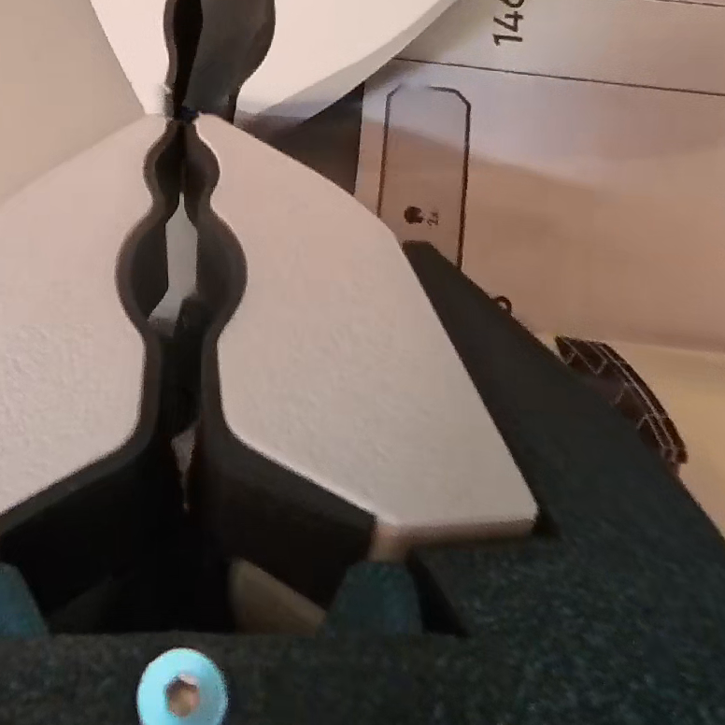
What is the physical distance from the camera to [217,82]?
0.148m

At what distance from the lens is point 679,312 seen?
0.166 metres

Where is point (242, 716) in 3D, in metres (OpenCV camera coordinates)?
(-0.009, 0.022, 0.056)

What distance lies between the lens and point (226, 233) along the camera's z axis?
9.6cm

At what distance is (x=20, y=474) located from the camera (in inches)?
2.67

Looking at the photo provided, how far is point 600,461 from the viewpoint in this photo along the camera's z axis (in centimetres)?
8.0

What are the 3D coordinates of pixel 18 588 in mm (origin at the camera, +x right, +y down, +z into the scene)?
(-28, 18, 61)

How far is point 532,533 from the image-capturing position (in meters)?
0.074

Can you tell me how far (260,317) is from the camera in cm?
8.6

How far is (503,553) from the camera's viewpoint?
0.237ft

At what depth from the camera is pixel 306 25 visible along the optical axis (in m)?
0.112
